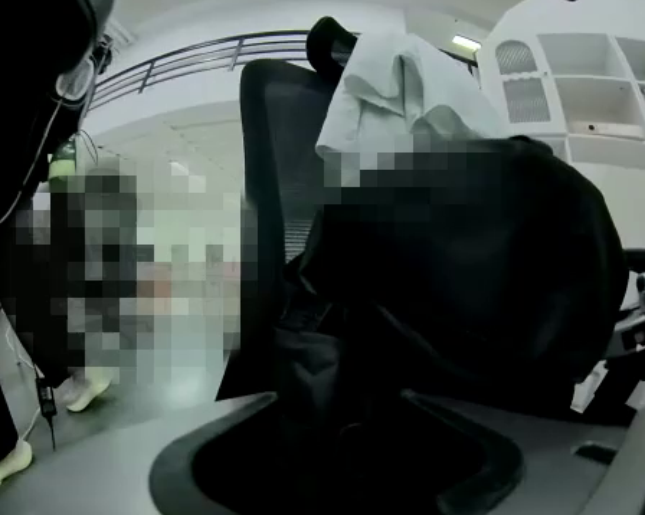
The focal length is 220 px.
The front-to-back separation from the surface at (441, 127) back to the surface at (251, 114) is 38 millimetres.
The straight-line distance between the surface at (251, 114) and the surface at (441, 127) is 234 millimetres.
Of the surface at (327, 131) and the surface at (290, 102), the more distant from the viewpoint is the surface at (290, 102).
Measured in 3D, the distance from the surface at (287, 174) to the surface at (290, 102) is 129 millimetres.
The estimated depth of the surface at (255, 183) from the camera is 233 millimetres.
